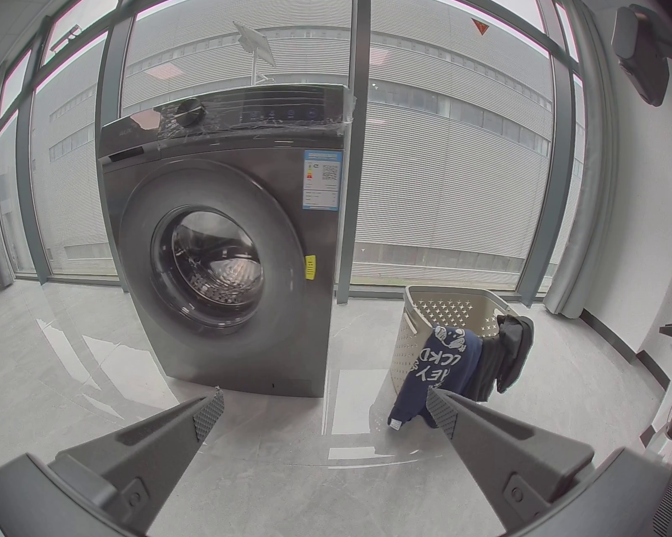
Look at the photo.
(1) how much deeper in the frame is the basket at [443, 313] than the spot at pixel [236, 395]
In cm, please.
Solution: 14.4 centimetres
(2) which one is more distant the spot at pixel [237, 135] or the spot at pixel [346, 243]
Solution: The spot at pixel [346, 243]
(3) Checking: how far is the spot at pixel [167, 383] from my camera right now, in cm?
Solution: 59.5 centimetres
